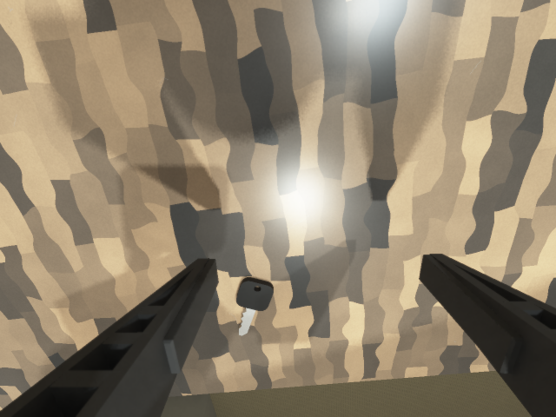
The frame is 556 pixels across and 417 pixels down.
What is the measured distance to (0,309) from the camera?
144 mm

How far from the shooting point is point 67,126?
0.106 meters

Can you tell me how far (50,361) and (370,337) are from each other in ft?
0.697

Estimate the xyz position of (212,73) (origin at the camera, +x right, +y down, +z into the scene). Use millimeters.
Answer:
(-27, -56, 99)

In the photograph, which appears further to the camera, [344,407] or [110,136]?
[344,407]

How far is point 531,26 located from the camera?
0.094m

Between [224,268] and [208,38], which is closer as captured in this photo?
[208,38]

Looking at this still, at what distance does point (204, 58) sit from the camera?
0.319ft

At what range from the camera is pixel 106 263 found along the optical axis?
0.436ft

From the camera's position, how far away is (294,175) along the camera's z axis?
0.116 m

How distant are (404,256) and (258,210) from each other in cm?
8.5

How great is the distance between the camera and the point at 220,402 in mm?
1608

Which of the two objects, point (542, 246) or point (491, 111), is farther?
point (542, 246)

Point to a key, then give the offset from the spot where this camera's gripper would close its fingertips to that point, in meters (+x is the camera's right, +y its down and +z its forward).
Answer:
[253,300], offset (-0.028, 0.031, 0.052)

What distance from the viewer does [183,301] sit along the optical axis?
65 millimetres

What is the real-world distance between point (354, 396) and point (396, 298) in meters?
1.935

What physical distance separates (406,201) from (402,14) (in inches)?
3.08

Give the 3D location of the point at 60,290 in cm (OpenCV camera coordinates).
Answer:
(-12.6, 4.7, 13.9)
